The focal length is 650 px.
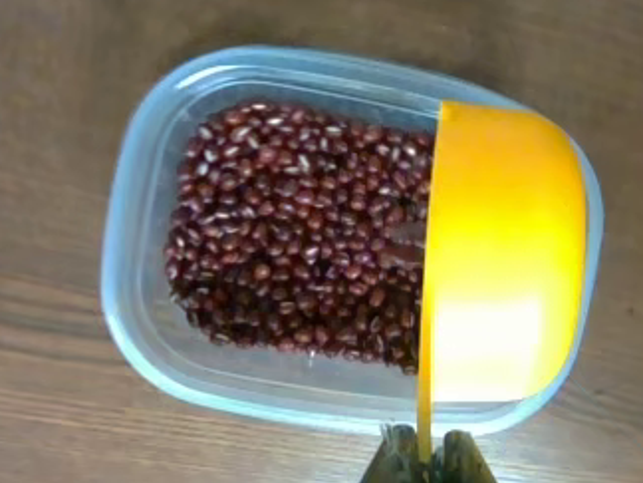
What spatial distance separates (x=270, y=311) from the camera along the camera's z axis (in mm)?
244

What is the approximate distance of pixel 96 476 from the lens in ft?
0.963

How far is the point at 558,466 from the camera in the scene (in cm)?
30.1

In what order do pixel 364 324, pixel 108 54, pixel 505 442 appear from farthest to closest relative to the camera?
pixel 505 442 → pixel 108 54 → pixel 364 324

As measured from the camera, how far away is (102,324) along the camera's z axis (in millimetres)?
286

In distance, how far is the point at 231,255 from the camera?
240mm

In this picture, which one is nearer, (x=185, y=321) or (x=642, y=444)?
(x=185, y=321)

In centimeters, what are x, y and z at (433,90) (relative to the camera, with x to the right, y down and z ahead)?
(3.7, -5.0, 20.8)

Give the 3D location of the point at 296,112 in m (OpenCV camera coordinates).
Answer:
(-0.008, -0.046, 0.236)

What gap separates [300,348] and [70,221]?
110mm

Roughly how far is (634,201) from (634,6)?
3.61 inches

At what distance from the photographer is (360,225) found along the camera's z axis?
9.76 inches

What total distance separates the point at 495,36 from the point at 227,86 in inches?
5.22

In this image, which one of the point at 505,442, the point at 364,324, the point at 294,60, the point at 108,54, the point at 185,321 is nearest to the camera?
the point at 294,60

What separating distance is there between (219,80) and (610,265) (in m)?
0.198

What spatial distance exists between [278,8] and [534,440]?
8.99 inches

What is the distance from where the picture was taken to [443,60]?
278 millimetres

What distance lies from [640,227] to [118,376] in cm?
24.4

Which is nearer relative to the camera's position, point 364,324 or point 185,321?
point 185,321

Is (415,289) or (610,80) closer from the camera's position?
(415,289)

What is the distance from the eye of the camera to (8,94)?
275 mm

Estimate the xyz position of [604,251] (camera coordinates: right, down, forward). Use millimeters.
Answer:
(134, 5, 290)

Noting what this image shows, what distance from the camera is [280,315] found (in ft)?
0.803
